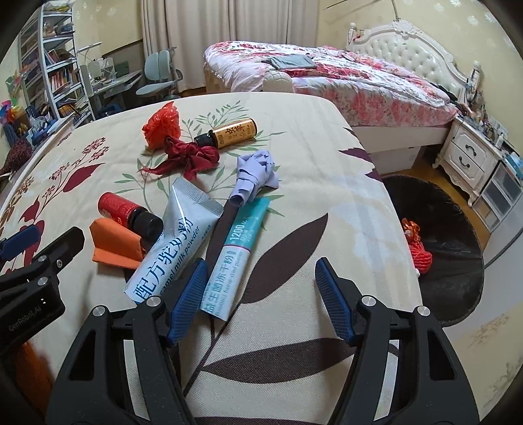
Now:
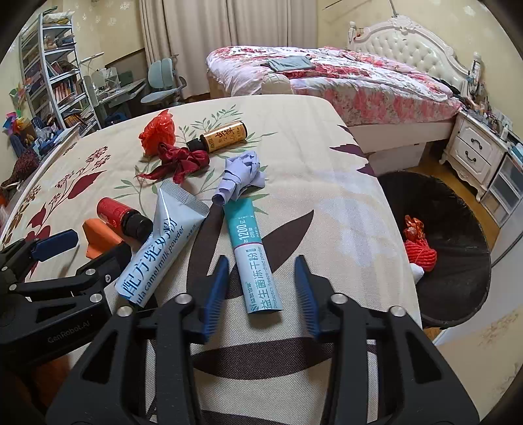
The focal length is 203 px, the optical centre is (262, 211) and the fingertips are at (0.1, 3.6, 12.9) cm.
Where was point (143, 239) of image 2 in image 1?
[152, 239]
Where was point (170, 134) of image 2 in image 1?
[176, 127]
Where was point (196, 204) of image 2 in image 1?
[210, 203]
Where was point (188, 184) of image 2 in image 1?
[199, 181]
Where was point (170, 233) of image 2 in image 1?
[187, 234]
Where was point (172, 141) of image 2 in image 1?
[177, 135]
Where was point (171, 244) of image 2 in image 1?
[187, 245]
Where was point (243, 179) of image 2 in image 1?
[260, 180]
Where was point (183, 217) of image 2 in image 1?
[198, 217]
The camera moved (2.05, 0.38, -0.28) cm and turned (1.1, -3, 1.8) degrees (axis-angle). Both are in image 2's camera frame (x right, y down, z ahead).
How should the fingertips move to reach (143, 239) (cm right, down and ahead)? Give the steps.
In image 1: (152, 239)
Lens distortion: too large to triangulate
Depth by eye ≈ 13.3 cm
Right of the camera ≈ -9.0 cm
Down from the camera ≈ 2.1 cm
From the fingertips = (right, down, depth) - fingertips = (-9.0, 2.1, 13.3) - (0.1, 3.6, 12.9) = (-9.1, -1.5, 0.4) cm
Between the fingers? no
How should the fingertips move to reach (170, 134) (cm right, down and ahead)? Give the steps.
In image 1: (176, 127)
Lens distortion: too large to triangulate
Depth by eye ≈ 22.1 cm
Right of the camera ≈ -11.5 cm
Down from the camera ≈ -9.6 cm
From the fingertips = (right, down, depth) - fingertips = (-11.5, -9.6, 22.1) - (0.1, 3.6, 12.9) = (-11.6, -13.2, 9.2) cm
Between the fingers? no
